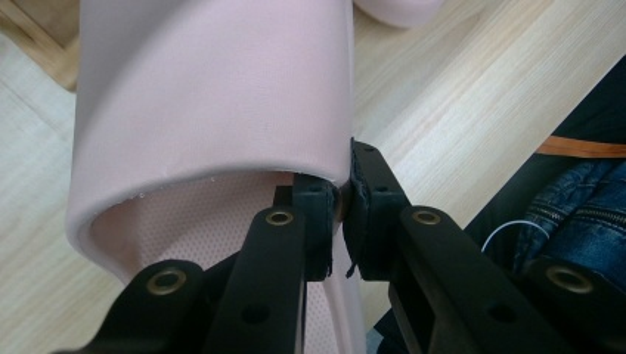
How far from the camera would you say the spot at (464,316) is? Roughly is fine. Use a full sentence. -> The spot at (464,316) sits 2 in from the camera.
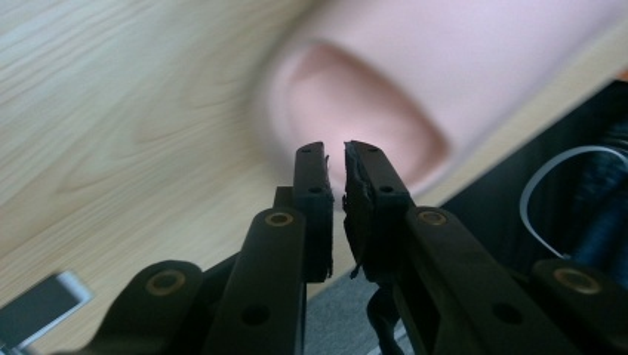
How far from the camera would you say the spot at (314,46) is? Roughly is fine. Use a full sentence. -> The spot at (314,46) sits 7 in from the camera.
